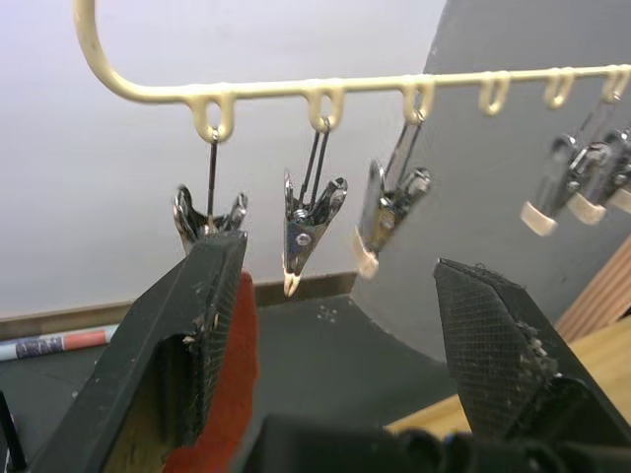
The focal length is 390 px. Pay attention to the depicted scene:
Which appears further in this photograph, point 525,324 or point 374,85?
point 374,85

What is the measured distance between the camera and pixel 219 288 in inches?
2.83

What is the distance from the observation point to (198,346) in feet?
0.21

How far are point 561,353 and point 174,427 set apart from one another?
0.225 ft

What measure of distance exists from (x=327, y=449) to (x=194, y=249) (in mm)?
48

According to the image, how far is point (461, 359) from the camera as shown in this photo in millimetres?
89

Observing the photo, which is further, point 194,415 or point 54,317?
point 54,317

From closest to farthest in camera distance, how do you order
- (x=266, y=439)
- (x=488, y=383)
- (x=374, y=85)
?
(x=266, y=439) < (x=488, y=383) < (x=374, y=85)

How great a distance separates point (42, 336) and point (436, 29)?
3.840ft

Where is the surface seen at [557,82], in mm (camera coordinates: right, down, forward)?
(134, -85, 214)

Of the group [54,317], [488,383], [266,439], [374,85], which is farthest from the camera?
[54,317]

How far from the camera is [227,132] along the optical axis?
152 mm

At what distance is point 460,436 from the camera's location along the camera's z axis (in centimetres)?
6.0

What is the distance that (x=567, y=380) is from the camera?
6.2 cm

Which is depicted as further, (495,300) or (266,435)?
(495,300)

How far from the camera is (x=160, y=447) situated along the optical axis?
0.214ft

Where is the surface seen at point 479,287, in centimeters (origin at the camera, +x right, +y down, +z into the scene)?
(3.6, 1.1, 8.6)

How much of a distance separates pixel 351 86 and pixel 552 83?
13.8 centimetres

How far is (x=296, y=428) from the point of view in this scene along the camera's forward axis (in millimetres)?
55

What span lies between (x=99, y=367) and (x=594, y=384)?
0.260ft

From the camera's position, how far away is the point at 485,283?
0.09m

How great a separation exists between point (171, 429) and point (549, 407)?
65 mm

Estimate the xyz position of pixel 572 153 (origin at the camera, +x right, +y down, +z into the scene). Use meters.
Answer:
(0.136, -0.044, 0.204)
